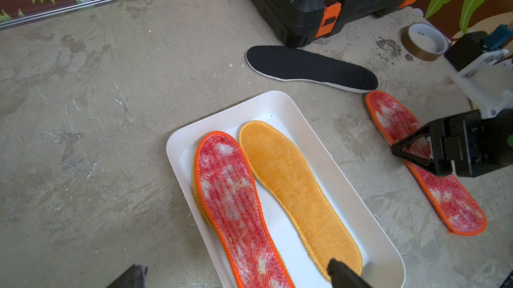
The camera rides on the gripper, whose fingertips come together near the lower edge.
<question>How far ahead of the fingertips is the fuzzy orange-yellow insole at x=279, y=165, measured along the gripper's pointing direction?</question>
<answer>17.8 centimetres</answer>
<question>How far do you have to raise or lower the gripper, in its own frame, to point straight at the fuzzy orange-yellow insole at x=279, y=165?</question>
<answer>3.2 centimetres down</answer>
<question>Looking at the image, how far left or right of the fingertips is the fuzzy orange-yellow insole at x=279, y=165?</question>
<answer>5.5 centimetres to the right</answer>
